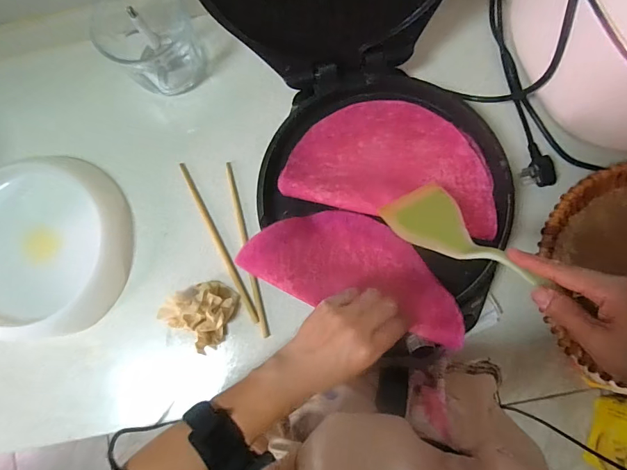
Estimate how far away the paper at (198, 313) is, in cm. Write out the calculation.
Edges: (239, 296), (195, 347)
True span: about 8.5 cm
Span in the image = sqrt((239 - 195)^2 + (347 - 296)^2) = 67 px
Focal length: about 400 px
Depth = focal length * true span / span in the image = 400 * 8.5 / 67 = 50.7 cm
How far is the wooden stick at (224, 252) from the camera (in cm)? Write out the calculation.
Edges: (180, 163), (257, 323)
True span: about 23.6 cm
Span in the image = sqrt((257 - 180)^2 + (323 - 163)^2) = 178 px
Depth = focal length * true span / span in the image = 400 * 23.6 / 178 = 53.0 cm
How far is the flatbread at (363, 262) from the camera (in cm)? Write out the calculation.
Edges: (236, 256), (464, 328)
True span: about 26.8 cm
Span in the image = sqrt((464 - 236)^2 + (328 - 256)^2) = 239 px
Depth = focal length * true span / span in the image = 400 * 26.8 / 239 = 44.9 cm
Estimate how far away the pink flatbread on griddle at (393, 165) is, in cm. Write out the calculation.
Edges: (278, 175), (496, 222)
True span: about 27.0 cm
Span in the image = sqrt((496 - 278)^2 + (222 - 175)^2) = 223 px
Depth = focal length * true span / span in the image = 400 * 27.0 / 223 = 48.4 cm
